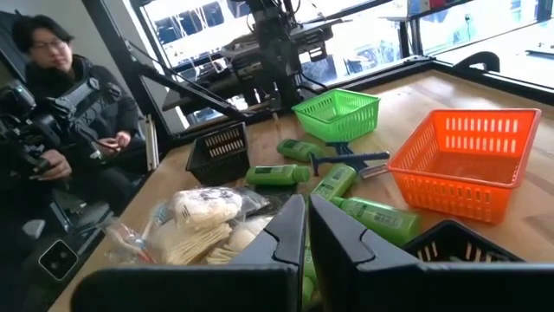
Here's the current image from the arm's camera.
how far is the green mini bottle near (338, 181) off the gripper centerline, left or right? -> 59 millimetres to the right
Give me the side offset to the black bin near (218, 165), measured from the fingertips. -> 119 millimetres to the left
Tell me whether the jaws would still fall short of the black bin near (218, 165) once pushed 210 millimetres along their axis. -> Yes
Robot self-check: advance 380 millimetres in gripper direction; still short of the green mini bottle near (338, 181)? -> No
